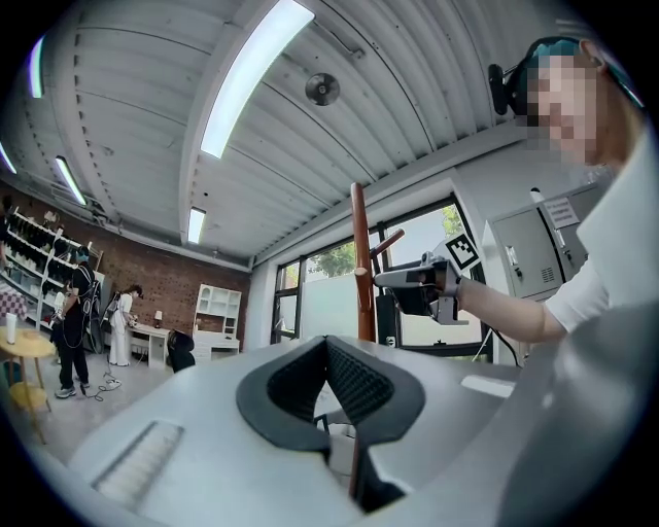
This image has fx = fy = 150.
**Question:** From the camera, how far is the spot at (266, 338), in feet?
**Answer:** Roughly 10.3 feet from the viewpoint.

**Question:** Checking: how far is the spot at (450, 200) from the spot at (392, 165), in feet?
**Answer:** Best guess: 2.6 feet.

**Question:** Say which is nearer to the lens: the spot at (213, 202) or the spot at (448, 210).
**Answer:** The spot at (448, 210) sits closer.

**Question:** depth from camera for the spot at (392, 165)
(Unit: feet)
**Answer:** It's 5.0 feet away.

